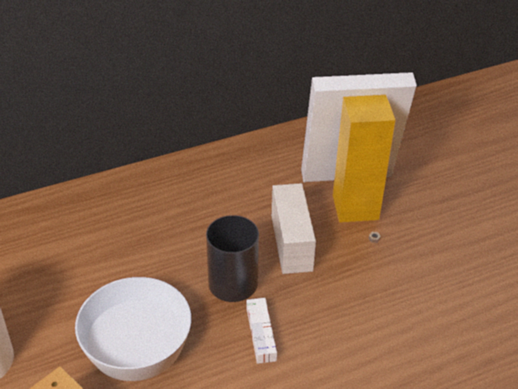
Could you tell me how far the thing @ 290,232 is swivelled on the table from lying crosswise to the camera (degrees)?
around 83°
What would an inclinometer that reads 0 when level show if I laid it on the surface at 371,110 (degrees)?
around 0°
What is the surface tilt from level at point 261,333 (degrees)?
around 0°
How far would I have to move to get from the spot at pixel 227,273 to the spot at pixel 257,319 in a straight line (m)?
around 0.06 m
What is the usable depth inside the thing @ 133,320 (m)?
around 0.03 m
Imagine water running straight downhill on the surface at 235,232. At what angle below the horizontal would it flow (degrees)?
around 90°
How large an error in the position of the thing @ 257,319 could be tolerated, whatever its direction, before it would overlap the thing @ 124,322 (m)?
around 0.07 m
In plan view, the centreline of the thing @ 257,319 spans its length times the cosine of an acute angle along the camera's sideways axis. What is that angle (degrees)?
around 81°
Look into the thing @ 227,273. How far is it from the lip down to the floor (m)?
around 0.08 m
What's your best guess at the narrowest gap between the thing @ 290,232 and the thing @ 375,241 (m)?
around 0.08 m
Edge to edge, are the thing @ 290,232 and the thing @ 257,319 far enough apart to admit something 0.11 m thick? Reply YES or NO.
NO
